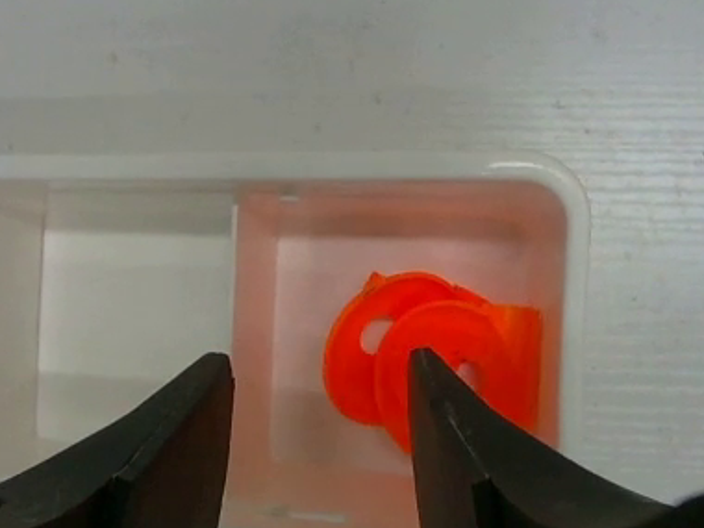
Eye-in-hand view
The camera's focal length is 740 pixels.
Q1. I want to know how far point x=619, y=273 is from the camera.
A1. approx. 21.7 cm

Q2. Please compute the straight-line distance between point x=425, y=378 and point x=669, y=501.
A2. approx. 13.0 cm

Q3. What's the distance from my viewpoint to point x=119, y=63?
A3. approx. 25.5 cm

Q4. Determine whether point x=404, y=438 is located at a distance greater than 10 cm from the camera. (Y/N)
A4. Y

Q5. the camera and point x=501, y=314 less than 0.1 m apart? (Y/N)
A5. N

